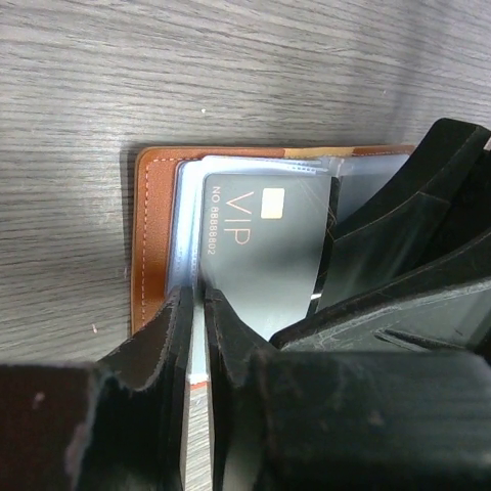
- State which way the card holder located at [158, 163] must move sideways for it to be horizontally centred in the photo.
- Right
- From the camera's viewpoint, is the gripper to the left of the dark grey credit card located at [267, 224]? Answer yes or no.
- Yes
